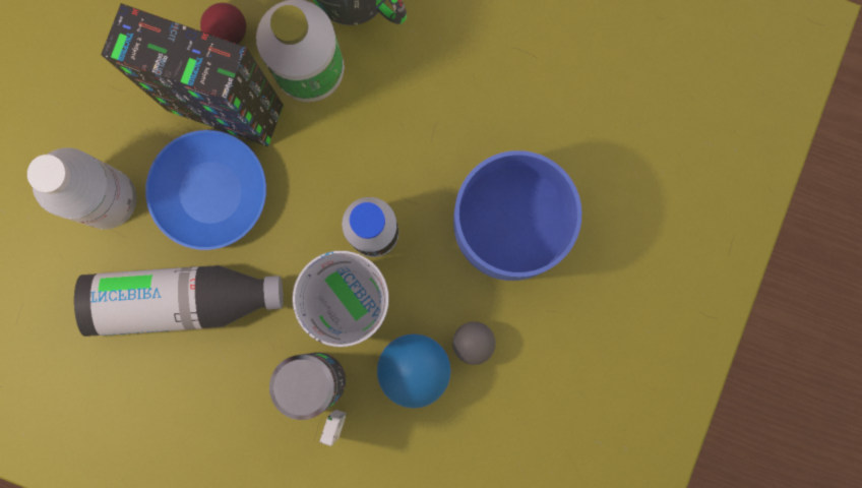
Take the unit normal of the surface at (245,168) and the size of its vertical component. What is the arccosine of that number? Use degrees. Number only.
39
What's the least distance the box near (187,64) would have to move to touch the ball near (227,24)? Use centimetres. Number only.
2.7
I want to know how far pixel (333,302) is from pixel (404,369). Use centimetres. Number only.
10.8
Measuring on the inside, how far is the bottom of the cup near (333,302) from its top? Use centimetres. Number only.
10.2
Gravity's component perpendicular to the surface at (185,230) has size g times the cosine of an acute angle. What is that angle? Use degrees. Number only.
39
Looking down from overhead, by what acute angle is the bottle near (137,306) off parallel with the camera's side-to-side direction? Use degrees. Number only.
4
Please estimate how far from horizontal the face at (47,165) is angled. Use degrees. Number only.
0
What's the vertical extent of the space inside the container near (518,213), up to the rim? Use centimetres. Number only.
7.3
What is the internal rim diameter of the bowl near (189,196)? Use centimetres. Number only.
10.6
